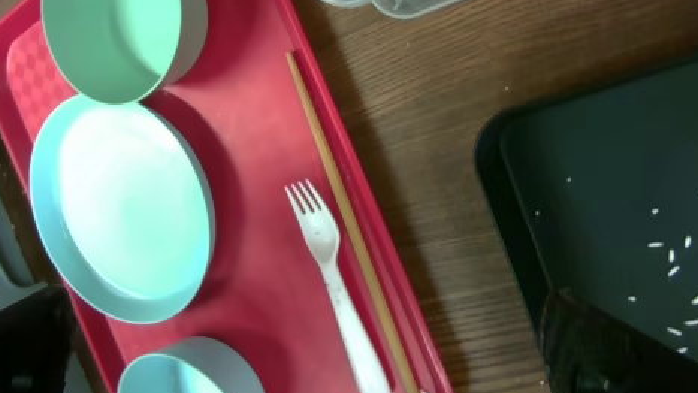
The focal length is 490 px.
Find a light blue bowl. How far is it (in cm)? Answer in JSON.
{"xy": [209, 372], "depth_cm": 33.3}
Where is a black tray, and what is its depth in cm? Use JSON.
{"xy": [604, 154], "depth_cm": 24.4}
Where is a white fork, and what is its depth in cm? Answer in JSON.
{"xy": [319, 226], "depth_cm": 31.2}
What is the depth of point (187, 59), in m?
0.31
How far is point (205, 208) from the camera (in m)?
0.33
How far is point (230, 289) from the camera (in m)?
0.36
